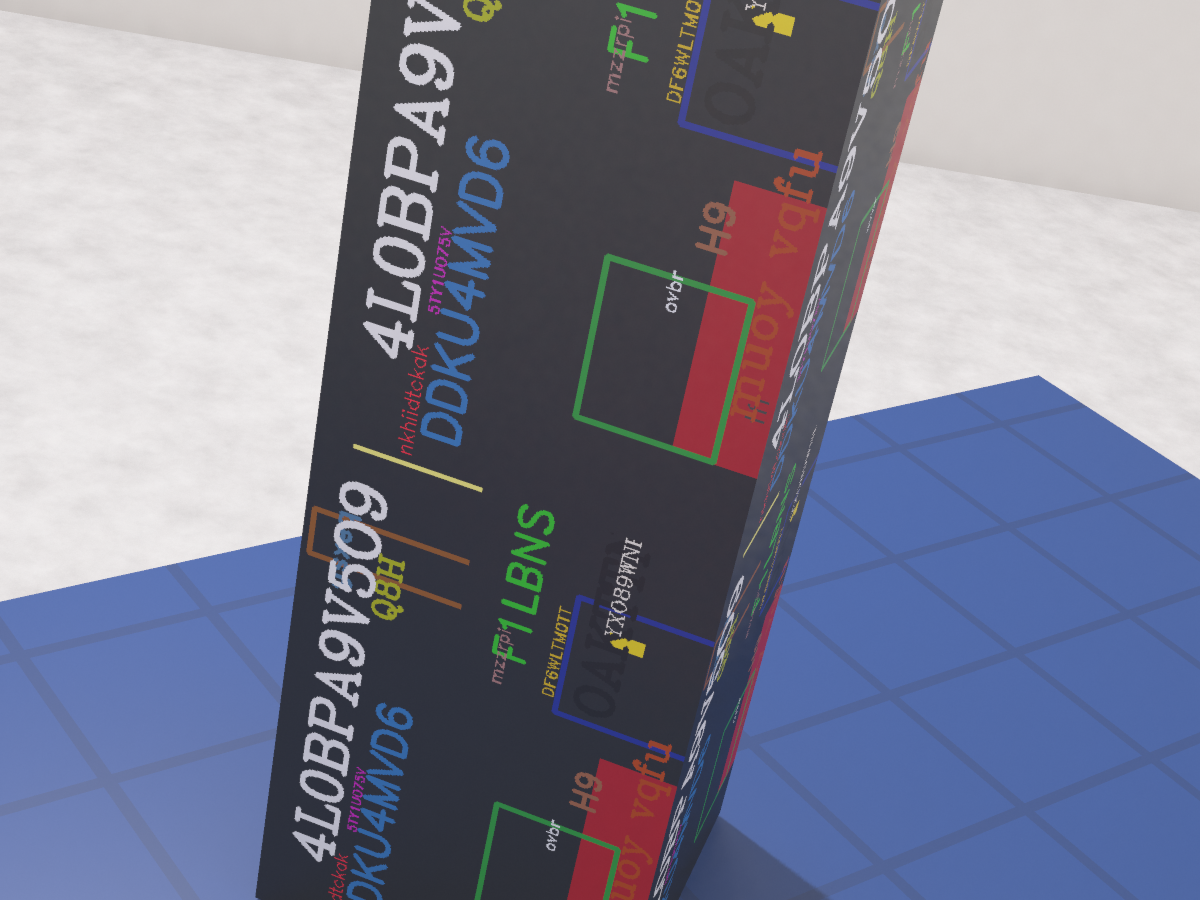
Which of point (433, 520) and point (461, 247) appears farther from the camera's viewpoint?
point (433, 520)

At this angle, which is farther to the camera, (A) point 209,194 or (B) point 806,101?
(A) point 209,194

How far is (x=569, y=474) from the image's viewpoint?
0.292m

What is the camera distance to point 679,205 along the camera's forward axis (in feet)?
0.880

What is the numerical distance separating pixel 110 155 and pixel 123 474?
2.625 feet

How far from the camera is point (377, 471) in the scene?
30.3 centimetres

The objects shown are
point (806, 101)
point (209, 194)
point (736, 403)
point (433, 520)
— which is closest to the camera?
point (806, 101)

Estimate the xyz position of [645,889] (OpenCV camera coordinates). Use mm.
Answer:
(7, 71, 321)

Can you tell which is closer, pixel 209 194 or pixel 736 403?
pixel 736 403

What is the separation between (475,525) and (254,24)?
2.862m

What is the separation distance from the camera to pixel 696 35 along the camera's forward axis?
0.257m

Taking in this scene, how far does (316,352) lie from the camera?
226.2 centimetres

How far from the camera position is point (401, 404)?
0.297 metres

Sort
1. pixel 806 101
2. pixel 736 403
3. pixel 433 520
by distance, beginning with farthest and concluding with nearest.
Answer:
pixel 433 520 > pixel 736 403 > pixel 806 101

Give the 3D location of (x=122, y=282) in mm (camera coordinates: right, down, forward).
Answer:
(-559, -196, 2323)

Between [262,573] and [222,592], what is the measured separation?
0.012 metres

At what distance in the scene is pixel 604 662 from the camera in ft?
0.998

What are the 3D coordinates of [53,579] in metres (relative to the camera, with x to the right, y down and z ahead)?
(-0.496, 0.117, 1.798)

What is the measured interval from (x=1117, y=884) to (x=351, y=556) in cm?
18.2

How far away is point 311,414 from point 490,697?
184.9cm

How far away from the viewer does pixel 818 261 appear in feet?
0.886

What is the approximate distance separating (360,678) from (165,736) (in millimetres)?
80

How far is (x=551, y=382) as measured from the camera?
28.6cm
